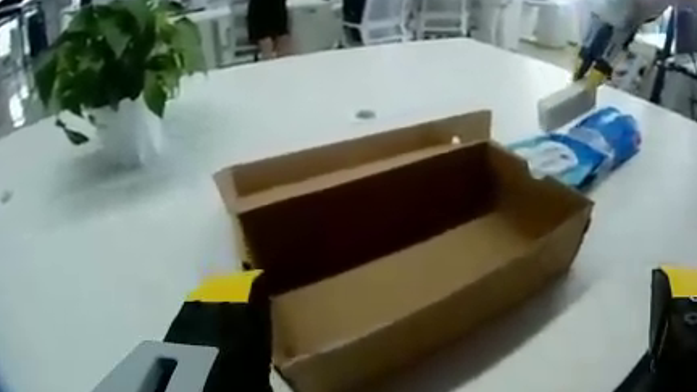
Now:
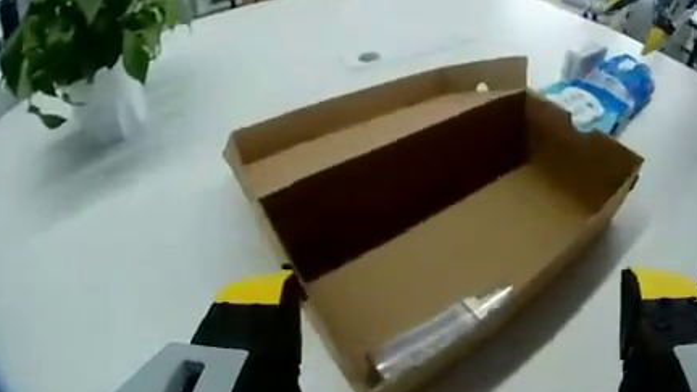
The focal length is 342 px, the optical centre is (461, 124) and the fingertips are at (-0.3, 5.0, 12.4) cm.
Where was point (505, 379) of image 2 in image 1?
out of view
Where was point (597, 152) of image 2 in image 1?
[545, 196]
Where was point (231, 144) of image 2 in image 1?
[227, 173]
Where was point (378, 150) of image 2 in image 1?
[342, 185]
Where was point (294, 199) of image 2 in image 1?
[272, 219]
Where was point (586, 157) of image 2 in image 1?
[535, 200]
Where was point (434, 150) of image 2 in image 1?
[396, 190]
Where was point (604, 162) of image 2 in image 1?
[550, 204]
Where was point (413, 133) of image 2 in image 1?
[379, 172]
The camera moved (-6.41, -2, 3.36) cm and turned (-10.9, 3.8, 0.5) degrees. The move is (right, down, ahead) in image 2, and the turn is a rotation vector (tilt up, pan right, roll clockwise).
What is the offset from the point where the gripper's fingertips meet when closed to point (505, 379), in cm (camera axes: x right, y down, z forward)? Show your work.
In image 1: out of view, so can't triangulate
Depth by eye ≈ 19.8 cm
Right of the camera ≈ 3.3 cm
Down from the camera ≈ 18.7 cm
From the fingertips = (right, down, depth) − fingertips = (3.3, 18.7, 19.8) − (-0.3, 5.0, 12.4) = (3.6, 13.7, 7.4) cm
Between the fingers? no
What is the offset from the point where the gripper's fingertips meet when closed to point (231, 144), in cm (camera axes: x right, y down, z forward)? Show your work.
In image 1: (227, 173)
Lens distortion: too large to triangulate
Depth by eye ≈ 26.8 cm
Right of the camera ≈ -21.6 cm
Down from the camera ≈ 1.8 cm
From the fingertips = (right, down, depth) − fingertips = (-21.6, 1.8, 26.8) − (-0.3, 5.0, 12.4) = (-21.3, -3.2, 14.4) cm
Between the fingers? no
